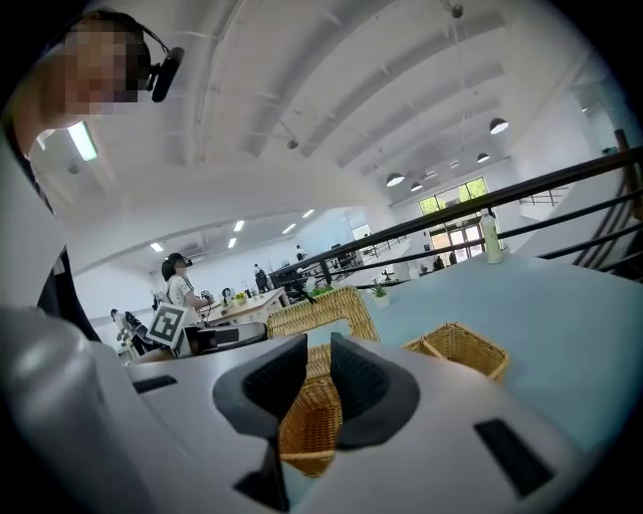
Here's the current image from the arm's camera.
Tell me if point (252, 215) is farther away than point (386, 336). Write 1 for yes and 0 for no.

1

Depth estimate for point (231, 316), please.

about 1.49 metres

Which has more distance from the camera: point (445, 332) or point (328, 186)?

point (328, 186)

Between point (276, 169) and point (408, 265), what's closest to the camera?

point (276, 169)

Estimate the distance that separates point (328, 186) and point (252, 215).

about 2.40 metres

